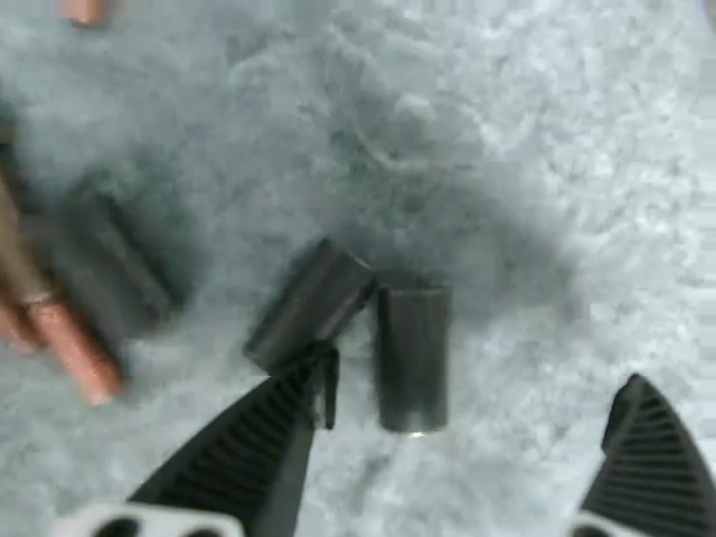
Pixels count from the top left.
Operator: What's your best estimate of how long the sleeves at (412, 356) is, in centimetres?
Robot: 3.5 cm.
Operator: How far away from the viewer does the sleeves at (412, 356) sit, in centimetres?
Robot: 11.7 cm.
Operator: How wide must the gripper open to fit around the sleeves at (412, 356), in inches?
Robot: 0.7 in.
